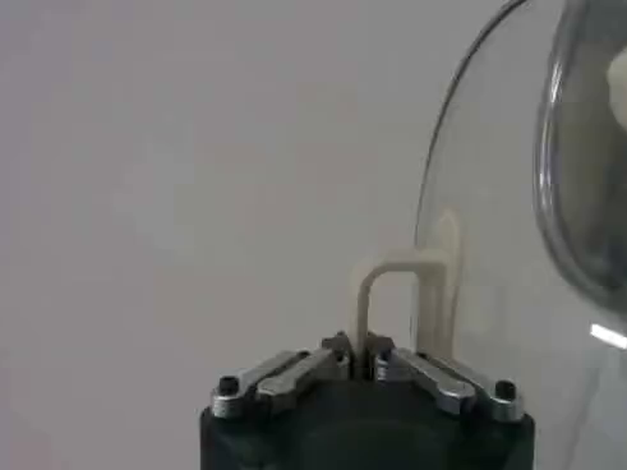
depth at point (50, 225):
612 mm.
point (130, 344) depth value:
632 mm.
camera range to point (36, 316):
650 mm.
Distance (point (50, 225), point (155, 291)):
176 mm.
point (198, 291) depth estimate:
595 mm.
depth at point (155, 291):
606 mm.
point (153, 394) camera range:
645 mm.
